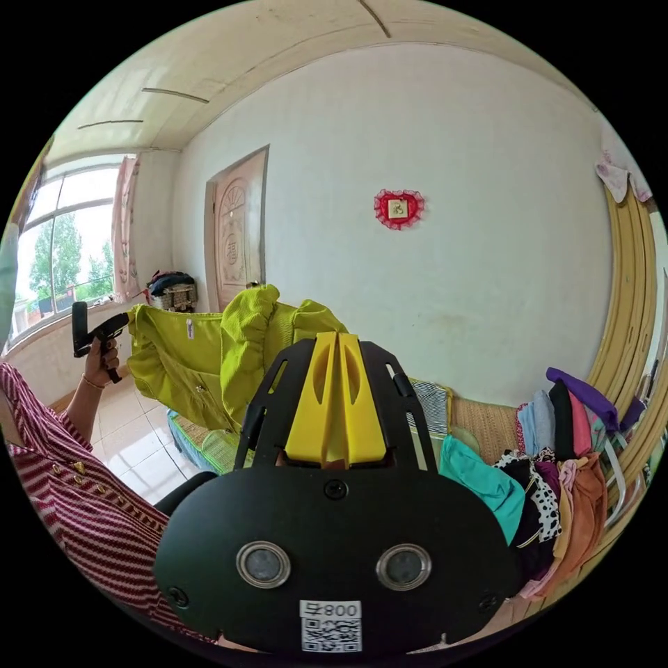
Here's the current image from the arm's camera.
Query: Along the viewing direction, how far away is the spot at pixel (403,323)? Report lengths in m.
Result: 1.72 meters
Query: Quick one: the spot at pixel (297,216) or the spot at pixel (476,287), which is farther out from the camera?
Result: the spot at pixel (297,216)
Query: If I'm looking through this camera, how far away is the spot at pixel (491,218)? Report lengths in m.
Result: 1.05 meters
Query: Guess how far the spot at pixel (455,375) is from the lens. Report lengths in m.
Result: 1.67 meters
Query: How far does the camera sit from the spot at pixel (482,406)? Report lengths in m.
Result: 1.59 meters
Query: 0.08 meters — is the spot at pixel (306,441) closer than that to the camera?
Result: yes
